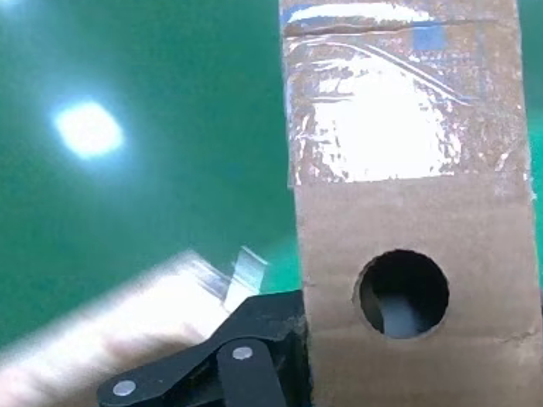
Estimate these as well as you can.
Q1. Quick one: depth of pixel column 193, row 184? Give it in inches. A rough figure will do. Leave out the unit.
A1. 28

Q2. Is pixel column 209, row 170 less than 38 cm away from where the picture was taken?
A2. Nope.

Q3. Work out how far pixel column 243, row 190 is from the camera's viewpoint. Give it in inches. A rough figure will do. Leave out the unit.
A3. 27

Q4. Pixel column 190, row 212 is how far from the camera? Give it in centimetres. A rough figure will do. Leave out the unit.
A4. 69

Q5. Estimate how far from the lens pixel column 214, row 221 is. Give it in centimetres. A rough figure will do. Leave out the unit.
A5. 68

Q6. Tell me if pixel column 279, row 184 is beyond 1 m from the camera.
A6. Nope.

